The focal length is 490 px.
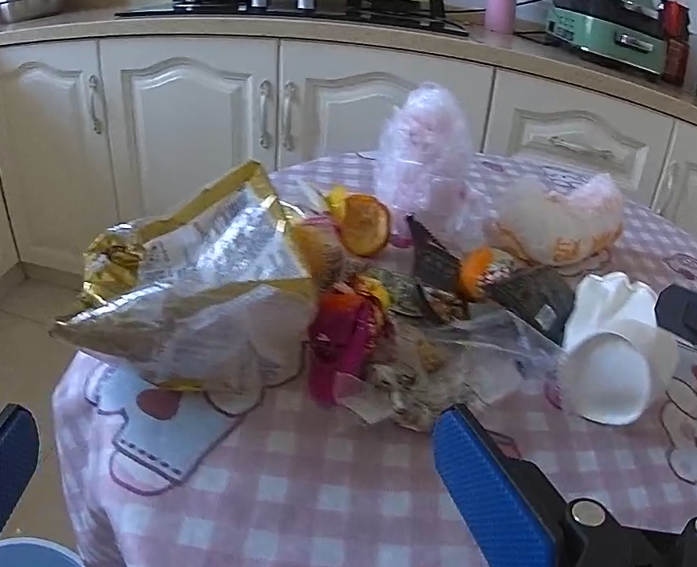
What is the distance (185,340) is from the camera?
187 millimetres

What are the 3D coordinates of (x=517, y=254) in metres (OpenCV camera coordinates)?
(0.127, -0.020, 0.356)

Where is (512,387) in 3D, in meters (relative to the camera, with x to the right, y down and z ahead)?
(0.087, 0.053, 0.245)

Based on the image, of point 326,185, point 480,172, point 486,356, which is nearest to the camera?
point 486,356

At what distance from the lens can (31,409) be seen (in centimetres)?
95.3

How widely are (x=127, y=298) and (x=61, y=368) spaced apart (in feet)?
3.648

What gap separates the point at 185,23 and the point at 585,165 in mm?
844

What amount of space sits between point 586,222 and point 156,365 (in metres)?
0.309

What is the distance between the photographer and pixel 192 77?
91.3 centimetres

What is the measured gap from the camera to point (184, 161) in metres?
1.030

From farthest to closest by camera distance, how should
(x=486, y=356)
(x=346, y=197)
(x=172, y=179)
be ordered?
(x=172, y=179)
(x=346, y=197)
(x=486, y=356)

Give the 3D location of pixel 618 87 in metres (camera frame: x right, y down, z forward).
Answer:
(0.546, -0.360, 0.806)

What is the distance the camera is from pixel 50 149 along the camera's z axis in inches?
41.27

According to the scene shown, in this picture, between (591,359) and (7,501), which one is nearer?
(7,501)

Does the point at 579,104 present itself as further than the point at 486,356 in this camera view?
Yes

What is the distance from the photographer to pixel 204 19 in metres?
0.837

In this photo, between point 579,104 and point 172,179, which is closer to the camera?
point 579,104

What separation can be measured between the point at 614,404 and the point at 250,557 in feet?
0.615

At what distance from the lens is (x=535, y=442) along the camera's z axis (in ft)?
0.711

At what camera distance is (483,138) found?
0.915m

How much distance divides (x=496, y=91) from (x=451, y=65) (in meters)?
0.096

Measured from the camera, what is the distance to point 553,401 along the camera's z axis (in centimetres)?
24.1

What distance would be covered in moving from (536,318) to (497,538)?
0.194 metres
